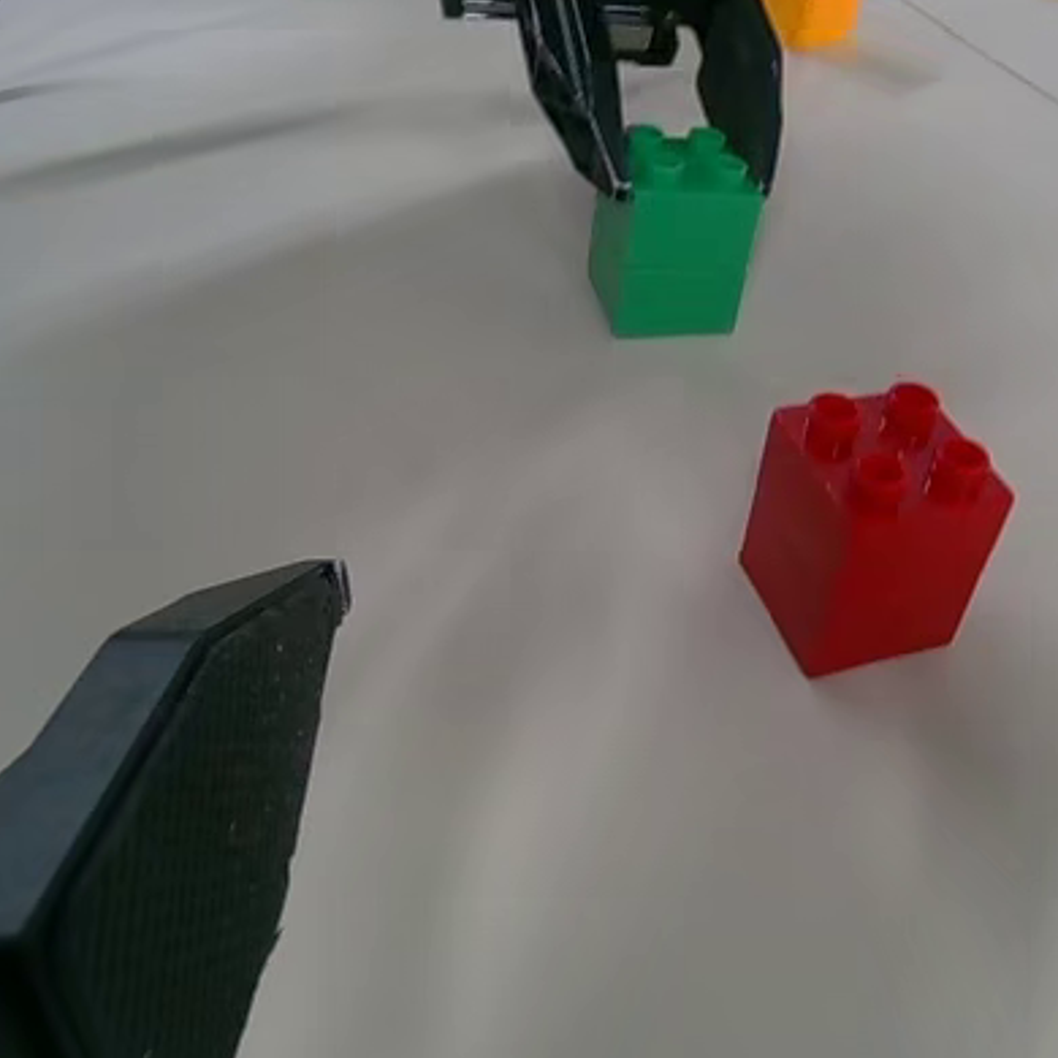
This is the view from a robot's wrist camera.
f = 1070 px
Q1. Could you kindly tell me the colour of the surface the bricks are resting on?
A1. The surface is a pale greyish white.

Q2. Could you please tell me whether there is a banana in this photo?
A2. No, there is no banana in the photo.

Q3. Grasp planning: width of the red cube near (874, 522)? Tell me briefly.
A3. 51 mm

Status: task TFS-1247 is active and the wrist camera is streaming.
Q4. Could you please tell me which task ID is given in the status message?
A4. The task ID is TFS-1247.

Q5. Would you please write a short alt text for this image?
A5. Toy building bricks sit on a pale surface, one of them held between the black jaws of a gripper.

